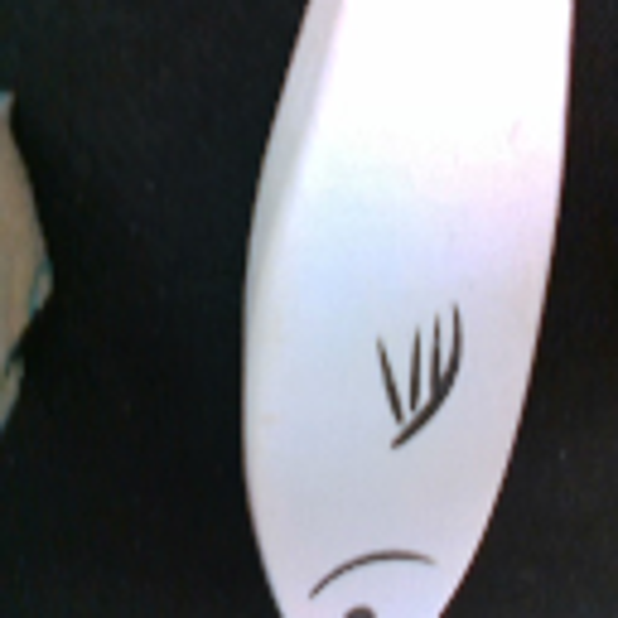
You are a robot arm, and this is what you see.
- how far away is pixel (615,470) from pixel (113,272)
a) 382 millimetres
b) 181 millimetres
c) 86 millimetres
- c) 86 millimetres
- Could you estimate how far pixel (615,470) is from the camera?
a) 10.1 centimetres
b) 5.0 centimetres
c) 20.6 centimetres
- a) 10.1 centimetres
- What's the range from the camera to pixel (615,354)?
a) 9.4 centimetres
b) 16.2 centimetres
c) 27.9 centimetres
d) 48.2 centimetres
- a) 9.4 centimetres
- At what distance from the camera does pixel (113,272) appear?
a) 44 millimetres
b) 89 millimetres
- b) 89 millimetres
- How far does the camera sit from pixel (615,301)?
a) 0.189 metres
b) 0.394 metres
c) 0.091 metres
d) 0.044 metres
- c) 0.091 metres
